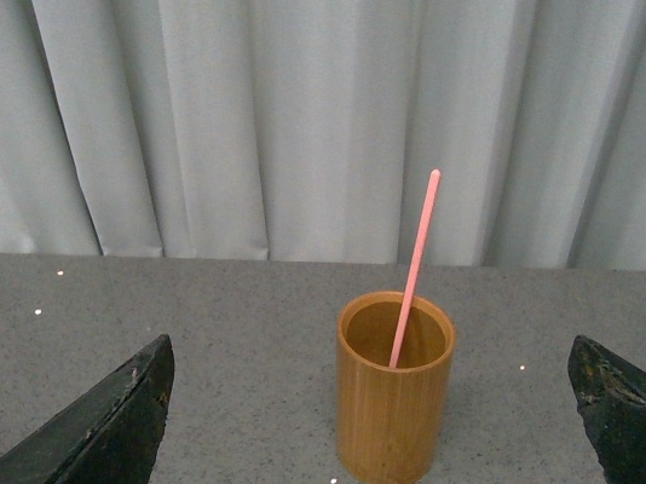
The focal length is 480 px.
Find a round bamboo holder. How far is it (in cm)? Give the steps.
Pixel: (394, 398)
Opposite edges: (338, 389), (445, 390)
Size in the image = sqrt((445 - 338)^2 + (390 - 389)^2) = 107 px
Physical size: about 7.3 cm
Distance from the camera = focal length * physical size / size in the image = 480 * 7.3 / 107 = 32.7 cm
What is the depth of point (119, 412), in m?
0.077
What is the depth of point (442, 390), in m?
0.331
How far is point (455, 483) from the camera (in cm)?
37.1
